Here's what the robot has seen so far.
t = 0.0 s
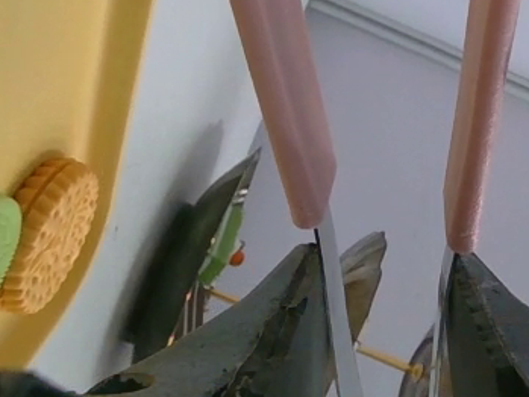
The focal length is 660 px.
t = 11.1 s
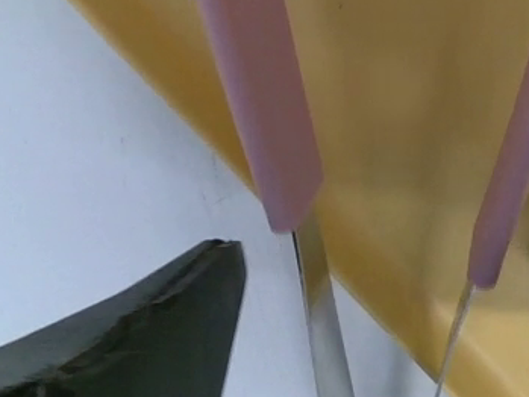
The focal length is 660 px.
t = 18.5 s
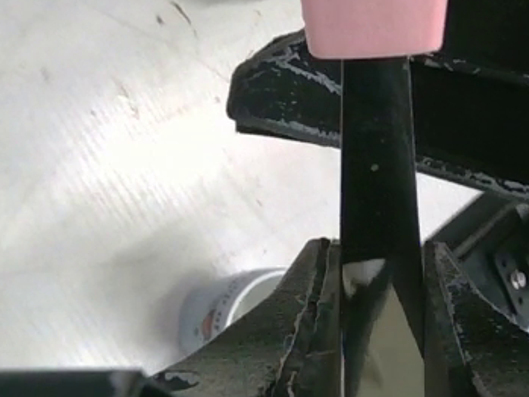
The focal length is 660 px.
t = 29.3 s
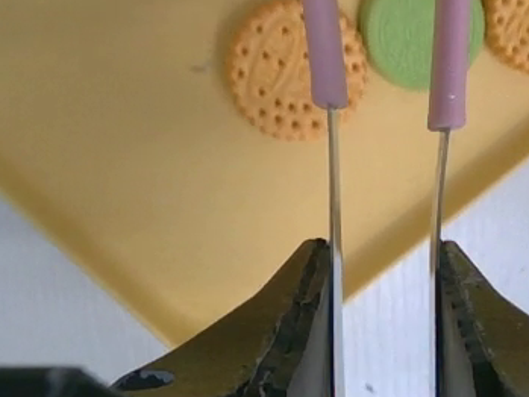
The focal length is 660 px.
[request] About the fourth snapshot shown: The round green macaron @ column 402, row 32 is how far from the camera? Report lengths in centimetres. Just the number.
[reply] 22
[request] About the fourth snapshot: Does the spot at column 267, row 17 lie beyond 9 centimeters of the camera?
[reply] yes
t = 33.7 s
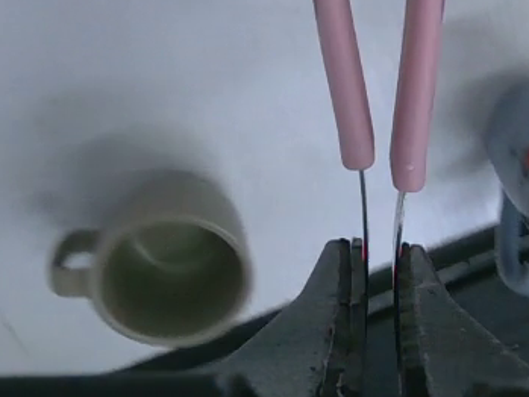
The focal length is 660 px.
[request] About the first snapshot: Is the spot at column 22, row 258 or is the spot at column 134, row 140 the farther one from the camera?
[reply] spot at column 134, row 140
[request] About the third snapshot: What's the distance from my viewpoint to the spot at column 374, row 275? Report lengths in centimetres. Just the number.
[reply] 12
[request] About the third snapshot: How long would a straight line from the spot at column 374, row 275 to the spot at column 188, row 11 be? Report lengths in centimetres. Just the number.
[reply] 35
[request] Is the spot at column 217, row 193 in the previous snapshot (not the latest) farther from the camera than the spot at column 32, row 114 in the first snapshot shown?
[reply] yes
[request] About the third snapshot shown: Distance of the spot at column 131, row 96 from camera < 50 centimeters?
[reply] yes
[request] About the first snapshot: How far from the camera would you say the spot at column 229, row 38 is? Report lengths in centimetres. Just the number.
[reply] 45
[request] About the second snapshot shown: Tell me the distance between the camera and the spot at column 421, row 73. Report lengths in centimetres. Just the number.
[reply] 13
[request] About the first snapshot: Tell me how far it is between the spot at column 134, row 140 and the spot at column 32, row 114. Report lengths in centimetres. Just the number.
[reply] 13
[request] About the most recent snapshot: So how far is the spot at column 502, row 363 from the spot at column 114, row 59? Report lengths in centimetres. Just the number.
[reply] 25
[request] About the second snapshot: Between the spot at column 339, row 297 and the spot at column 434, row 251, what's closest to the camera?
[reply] spot at column 434, row 251
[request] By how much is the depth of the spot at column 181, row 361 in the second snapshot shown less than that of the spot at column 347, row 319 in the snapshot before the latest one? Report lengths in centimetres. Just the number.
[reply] 16
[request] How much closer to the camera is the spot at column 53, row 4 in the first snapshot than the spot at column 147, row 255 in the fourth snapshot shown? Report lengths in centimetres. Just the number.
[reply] 7
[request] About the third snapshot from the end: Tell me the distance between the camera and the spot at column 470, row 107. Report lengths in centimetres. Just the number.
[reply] 14
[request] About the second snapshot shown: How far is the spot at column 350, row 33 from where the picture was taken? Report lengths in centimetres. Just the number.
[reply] 13
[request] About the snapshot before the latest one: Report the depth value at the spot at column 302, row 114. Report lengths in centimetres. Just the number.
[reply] 23
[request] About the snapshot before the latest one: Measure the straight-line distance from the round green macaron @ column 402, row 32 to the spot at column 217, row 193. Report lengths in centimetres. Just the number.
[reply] 9
